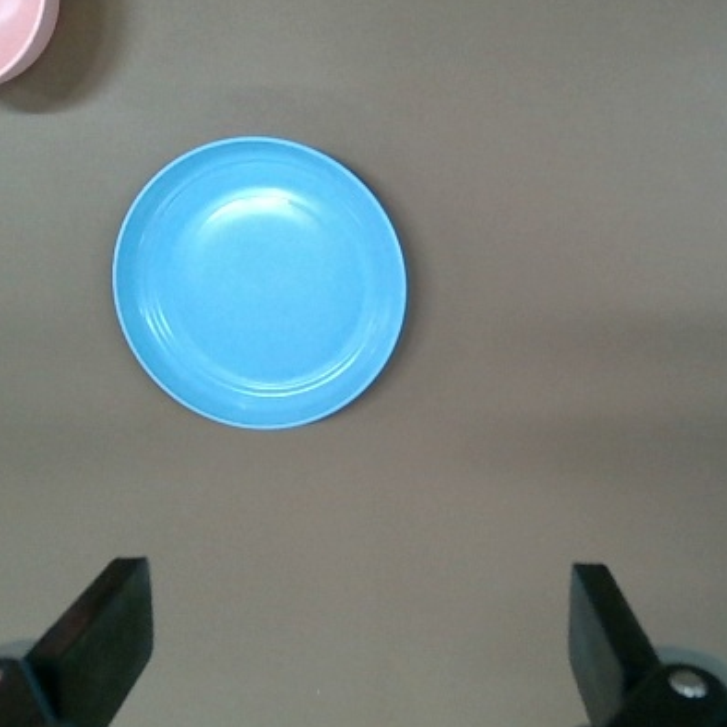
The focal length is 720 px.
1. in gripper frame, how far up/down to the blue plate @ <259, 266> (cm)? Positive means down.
-5.8
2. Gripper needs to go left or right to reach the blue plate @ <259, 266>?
left
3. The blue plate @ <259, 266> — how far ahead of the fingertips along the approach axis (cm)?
34.4
